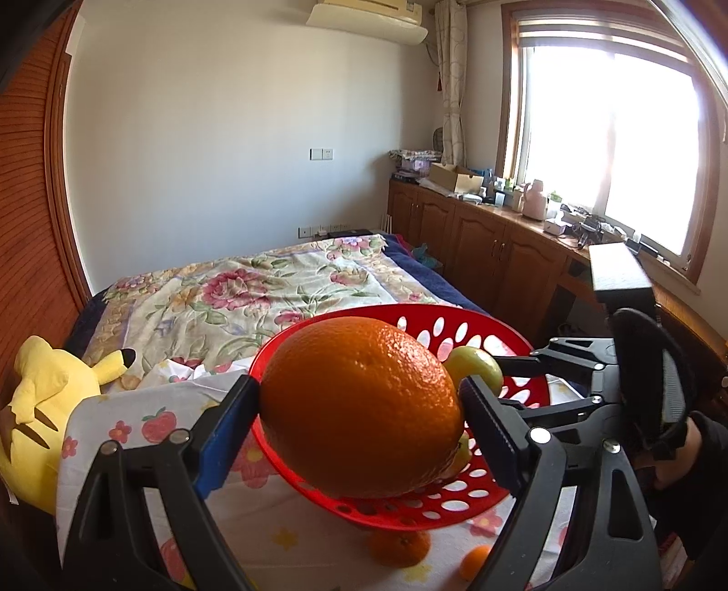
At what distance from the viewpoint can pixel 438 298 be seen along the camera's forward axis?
1.035m

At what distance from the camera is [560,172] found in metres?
1.321

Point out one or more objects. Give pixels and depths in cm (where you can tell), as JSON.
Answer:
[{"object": "floral bedspread", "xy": [273, 291], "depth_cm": 100.6}, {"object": "red perforated basket", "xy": [523, 346], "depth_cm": 23.2}, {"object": "yellow plush toy", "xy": [41, 400]}]

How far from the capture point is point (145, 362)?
62.2 centimetres

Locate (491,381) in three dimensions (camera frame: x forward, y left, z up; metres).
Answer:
(0.190, -0.099, -0.061)

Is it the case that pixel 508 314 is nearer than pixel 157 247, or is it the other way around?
pixel 508 314

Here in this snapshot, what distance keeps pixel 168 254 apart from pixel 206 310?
1.200 meters

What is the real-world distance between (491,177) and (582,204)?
0.653m

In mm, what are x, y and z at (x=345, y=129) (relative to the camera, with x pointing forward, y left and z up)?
(1767, 118, 1264)

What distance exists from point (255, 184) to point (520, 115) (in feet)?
6.311

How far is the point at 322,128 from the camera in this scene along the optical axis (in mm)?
1700

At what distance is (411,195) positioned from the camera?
1952 mm

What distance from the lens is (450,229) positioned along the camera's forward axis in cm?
169.2

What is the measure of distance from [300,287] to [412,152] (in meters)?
1.451

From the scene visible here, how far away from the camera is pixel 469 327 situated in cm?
28.7

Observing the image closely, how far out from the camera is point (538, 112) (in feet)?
4.219

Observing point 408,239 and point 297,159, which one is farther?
point 408,239

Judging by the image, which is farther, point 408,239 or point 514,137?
point 408,239
